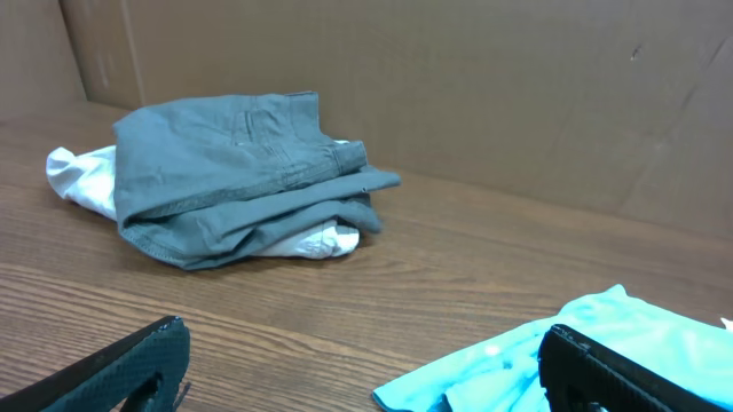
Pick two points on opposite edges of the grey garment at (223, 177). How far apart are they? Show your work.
True span ≈ 25.2 cm
Opposite edges: (115, 199), (363, 150)
Span in the image = √((363 − 115)² + (199 − 150)²) = 253 px
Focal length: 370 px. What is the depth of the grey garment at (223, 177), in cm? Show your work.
Distance = focal length × true span / span in the image = 370 × 25.2 / 253 = 36.9 cm
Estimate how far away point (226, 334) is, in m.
0.285
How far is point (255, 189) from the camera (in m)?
0.361
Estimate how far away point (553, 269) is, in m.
0.442
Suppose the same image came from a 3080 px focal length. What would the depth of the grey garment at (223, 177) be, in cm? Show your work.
Distance = focal length × true span / span in the image = 3080 × 25.2 / 253 = 306.8 cm
